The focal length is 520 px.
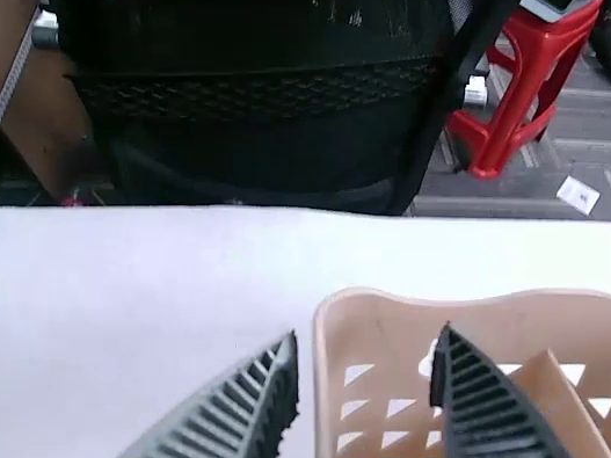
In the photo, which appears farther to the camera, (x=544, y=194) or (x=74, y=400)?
(x=544, y=194)

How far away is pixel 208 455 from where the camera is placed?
3.47 inches

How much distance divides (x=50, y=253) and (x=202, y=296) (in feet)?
0.299

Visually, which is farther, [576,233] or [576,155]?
[576,155]

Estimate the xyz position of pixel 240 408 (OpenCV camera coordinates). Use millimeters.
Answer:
(-12, 34, 100)

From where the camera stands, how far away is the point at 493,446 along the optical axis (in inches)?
3.38

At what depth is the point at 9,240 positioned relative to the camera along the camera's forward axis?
30.8 cm

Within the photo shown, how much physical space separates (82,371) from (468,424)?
228 millimetres

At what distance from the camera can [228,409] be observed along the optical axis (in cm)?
9.8

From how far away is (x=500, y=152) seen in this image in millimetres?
1359

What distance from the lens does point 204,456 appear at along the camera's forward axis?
3.46 inches

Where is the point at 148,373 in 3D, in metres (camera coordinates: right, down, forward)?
(-0.079, 0.073, 0.267)

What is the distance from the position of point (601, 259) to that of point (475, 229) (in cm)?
7.7

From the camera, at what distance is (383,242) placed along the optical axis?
314 millimetres

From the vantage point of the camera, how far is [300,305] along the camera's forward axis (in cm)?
29.1

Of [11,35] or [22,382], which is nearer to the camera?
[22,382]

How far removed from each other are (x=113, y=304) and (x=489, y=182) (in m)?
1.263
